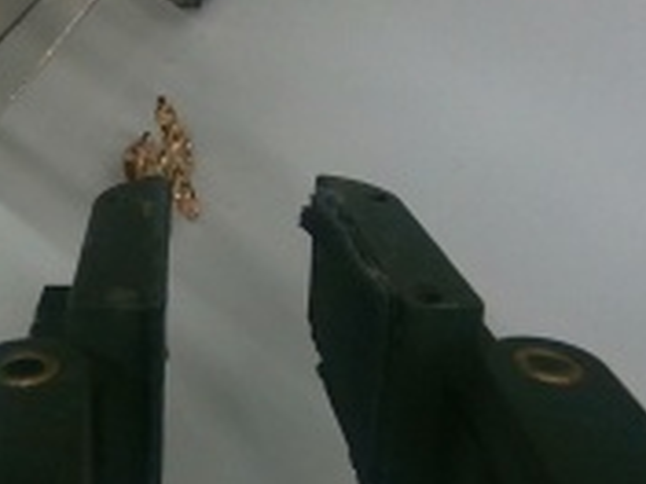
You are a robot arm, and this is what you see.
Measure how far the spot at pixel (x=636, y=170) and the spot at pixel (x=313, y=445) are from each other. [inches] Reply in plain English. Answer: That's roughly 3.4 in.
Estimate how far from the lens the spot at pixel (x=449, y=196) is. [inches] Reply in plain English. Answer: 6.1 in or so.
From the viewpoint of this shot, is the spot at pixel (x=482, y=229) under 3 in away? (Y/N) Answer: N.
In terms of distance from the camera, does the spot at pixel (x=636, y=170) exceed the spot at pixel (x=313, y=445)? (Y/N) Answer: Y.
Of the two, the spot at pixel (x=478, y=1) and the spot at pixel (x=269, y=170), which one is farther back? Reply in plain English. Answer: I think the spot at pixel (x=478, y=1).
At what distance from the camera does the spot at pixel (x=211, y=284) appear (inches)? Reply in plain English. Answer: About 5.3 in from the camera.
